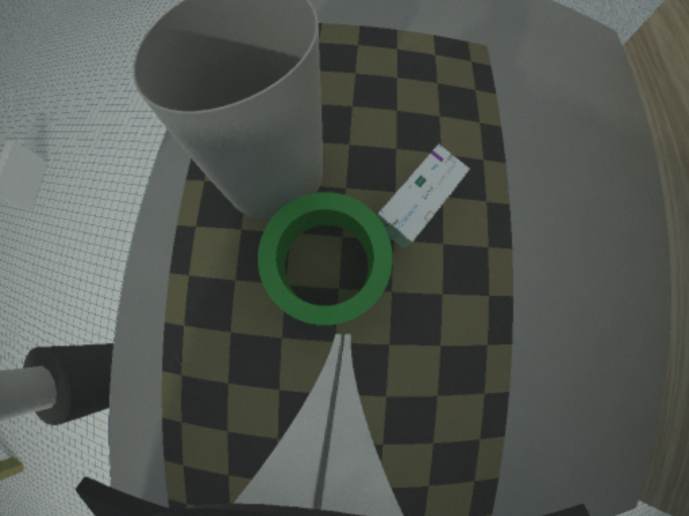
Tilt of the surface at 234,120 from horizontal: 90°
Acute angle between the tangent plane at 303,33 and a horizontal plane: 90°
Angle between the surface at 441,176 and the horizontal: 0°
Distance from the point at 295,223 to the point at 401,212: 0.09 m
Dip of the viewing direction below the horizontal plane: 80°
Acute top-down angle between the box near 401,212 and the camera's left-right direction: 50°
